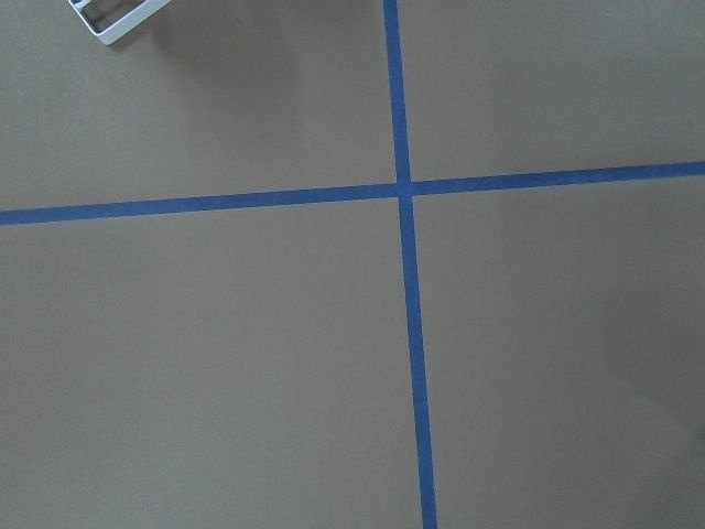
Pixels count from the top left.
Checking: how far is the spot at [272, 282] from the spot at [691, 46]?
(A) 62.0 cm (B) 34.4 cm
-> B
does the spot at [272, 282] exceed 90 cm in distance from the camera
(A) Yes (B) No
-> B
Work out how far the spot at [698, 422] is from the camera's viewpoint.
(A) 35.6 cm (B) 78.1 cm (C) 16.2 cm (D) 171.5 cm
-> A
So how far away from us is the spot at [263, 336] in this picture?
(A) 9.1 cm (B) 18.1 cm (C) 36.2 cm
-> C
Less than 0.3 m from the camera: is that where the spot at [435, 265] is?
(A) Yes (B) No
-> B
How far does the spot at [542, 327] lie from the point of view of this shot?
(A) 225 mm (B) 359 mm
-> B
